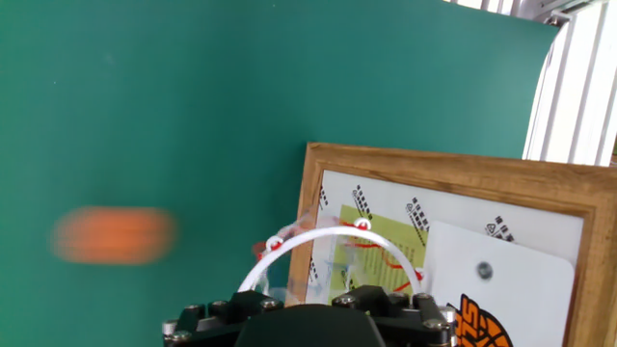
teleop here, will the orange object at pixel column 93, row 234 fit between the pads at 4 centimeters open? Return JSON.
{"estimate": false}
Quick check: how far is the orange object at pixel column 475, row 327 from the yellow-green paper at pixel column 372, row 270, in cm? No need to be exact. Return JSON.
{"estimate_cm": 11}
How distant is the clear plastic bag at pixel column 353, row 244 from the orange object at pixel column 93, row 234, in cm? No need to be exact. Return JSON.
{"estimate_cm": 29}
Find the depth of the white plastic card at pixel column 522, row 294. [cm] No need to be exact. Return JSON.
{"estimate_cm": 27}
